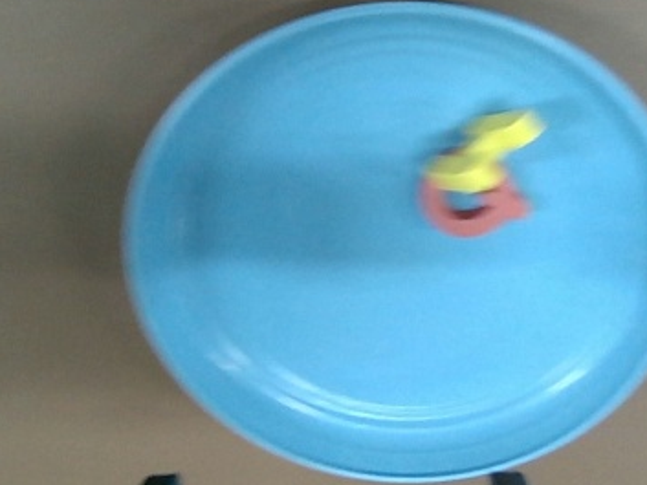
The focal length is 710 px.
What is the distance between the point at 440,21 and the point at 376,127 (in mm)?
45

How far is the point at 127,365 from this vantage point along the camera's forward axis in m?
0.316

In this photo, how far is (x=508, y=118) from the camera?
23.1 cm

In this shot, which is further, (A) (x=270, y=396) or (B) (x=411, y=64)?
(A) (x=270, y=396)

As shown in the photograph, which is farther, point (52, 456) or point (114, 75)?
point (52, 456)

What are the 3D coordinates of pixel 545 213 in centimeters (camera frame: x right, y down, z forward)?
(8.1, -1.1, 25.2)

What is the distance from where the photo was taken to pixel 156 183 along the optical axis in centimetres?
24.8

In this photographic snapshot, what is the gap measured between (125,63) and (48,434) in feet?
0.613

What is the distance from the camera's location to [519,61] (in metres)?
0.223

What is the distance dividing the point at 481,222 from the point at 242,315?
0.334 feet

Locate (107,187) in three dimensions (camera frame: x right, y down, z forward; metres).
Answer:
(-0.081, -0.021, 0.274)

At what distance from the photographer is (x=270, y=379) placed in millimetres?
296

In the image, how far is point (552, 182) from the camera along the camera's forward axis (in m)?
0.246

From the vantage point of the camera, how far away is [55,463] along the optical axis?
1.150ft

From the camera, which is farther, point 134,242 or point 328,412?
point 328,412

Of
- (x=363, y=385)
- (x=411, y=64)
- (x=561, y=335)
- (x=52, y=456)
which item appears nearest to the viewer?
(x=411, y=64)

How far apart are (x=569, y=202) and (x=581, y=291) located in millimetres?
38

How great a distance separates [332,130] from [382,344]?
0.303 ft

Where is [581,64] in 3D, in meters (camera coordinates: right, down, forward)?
(0.079, -0.054, 0.210)

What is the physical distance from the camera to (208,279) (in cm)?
27.7

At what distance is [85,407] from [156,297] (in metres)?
0.092

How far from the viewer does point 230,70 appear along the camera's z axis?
0.222 metres

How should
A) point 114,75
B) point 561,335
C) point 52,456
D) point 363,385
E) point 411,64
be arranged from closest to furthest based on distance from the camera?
point 411,64 < point 114,75 < point 561,335 < point 363,385 < point 52,456
